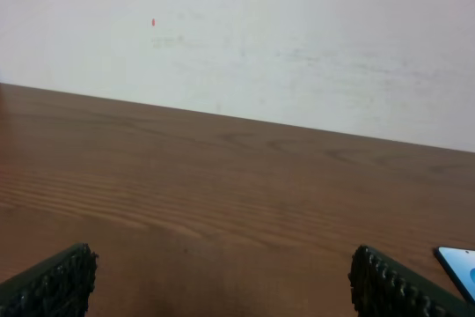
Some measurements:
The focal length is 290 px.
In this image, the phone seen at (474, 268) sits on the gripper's right.
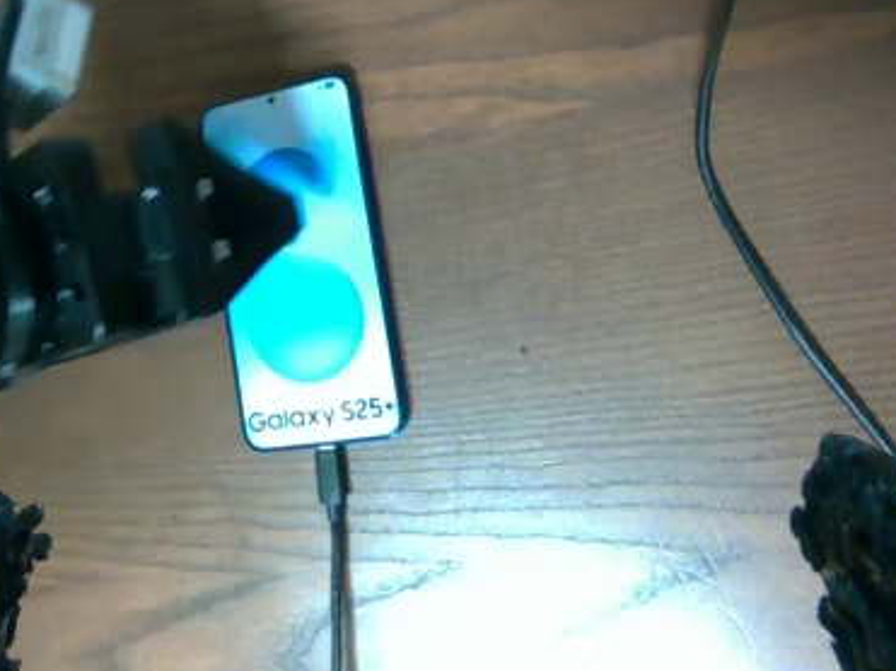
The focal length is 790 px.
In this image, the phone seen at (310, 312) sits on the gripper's left.
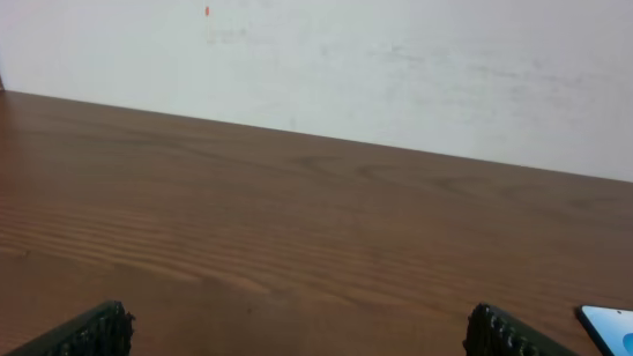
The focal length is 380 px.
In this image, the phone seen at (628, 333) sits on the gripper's right.
